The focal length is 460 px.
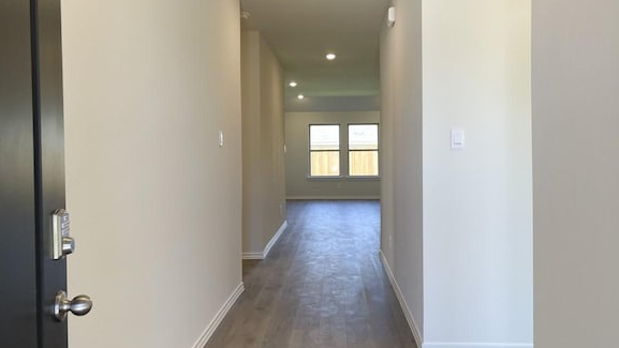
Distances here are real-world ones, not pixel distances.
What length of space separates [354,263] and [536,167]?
151 inches

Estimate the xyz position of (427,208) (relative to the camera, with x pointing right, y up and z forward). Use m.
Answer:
(0.69, -0.20, 2.66)

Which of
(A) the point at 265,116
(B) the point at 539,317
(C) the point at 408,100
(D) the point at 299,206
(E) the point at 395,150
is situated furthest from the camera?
(D) the point at 299,206

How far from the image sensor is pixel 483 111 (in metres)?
2.62

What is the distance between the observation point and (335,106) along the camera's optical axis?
469 inches

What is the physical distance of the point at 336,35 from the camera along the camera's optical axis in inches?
211

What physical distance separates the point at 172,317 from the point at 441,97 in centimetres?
190

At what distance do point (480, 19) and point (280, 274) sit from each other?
10.1ft

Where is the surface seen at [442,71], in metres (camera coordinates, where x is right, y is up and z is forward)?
(0.77, 0.60, 2.63)

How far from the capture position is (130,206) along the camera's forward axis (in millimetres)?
1841

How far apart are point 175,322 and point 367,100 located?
9.97 metres

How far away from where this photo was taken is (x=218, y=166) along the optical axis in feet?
10.8

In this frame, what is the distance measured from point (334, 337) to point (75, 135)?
85.8 inches

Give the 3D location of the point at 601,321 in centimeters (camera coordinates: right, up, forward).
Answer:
(69, -35, 107)

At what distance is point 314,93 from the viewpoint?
429 inches

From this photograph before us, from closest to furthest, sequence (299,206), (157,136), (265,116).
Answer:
(157,136) → (265,116) → (299,206)

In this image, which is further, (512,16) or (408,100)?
(408,100)

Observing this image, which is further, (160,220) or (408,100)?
(408,100)

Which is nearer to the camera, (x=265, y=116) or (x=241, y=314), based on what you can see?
(x=241, y=314)

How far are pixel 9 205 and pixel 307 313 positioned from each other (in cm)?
293

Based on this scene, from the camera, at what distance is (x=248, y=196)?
5.31 metres

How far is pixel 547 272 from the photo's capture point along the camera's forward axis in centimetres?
135

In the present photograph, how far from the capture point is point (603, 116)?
1.05 m
